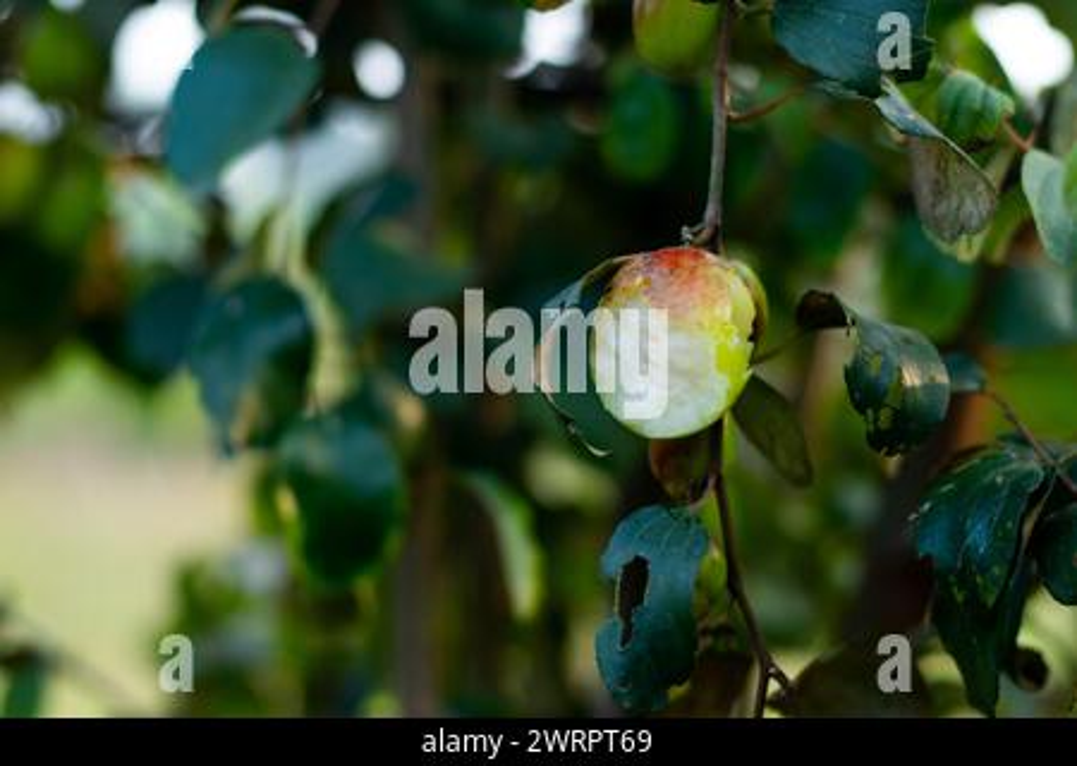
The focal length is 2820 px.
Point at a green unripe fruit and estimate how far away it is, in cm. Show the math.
Pixel: (685, 343)
Edges: (642, 434), (712, 254)
Span in pixels = sqrt((712 - 642)**2 + (434 - 254)**2) = 193 px
Physical span ~ 4.3 cm
Depth = focal length * physical span / span in pixels = 2820 * 4.3 / 193 = 62.8 cm
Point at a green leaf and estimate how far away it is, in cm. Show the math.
Pixel: (659, 611)
Edges: (637, 712), (666, 508)
Span in pixels = sqrt((666 - 637)**2 + (712 - 508)**2) = 206 px
Physical span ~ 4.8 cm
Depth = focal length * physical span / span in pixels = 2820 * 4.8 / 206 = 65.7 cm
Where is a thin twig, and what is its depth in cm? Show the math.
Pixel: (738, 582)
Edges: (712, 429), (762, 716)
Span in pixels = sqrt((762 - 712)**2 + (716 - 429)**2) = 291 px
Physical span ~ 7.2 cm
Depth = focal length * physical span / span in pixels = 2820 * 7.2 / 291 = 69.8 cm
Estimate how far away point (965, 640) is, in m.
0.697
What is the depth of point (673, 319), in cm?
63.2
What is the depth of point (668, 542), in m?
0.668
